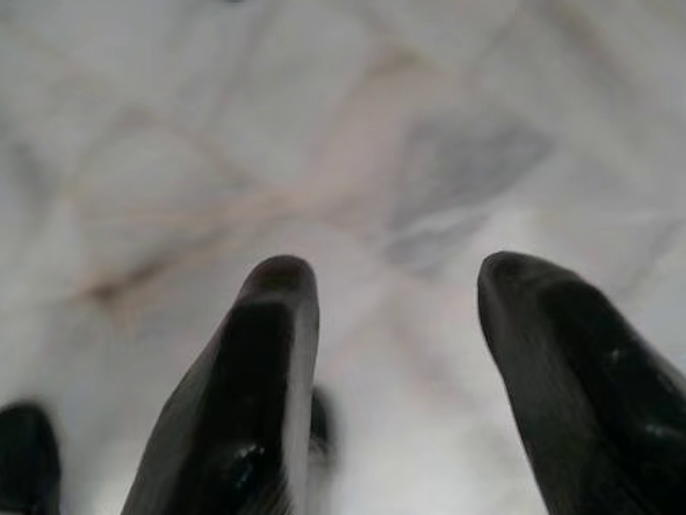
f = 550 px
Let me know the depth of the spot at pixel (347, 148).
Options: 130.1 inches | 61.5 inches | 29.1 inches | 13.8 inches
29.1 inches

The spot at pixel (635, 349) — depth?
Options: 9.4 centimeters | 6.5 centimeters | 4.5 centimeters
6.5 centimeters

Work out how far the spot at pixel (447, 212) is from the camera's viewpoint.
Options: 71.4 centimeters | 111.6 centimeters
71.4 centimeters

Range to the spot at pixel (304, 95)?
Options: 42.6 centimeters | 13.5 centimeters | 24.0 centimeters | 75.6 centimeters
75.6 centimeters

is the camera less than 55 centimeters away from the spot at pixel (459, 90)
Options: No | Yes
No

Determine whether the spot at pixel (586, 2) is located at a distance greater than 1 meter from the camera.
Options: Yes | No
No

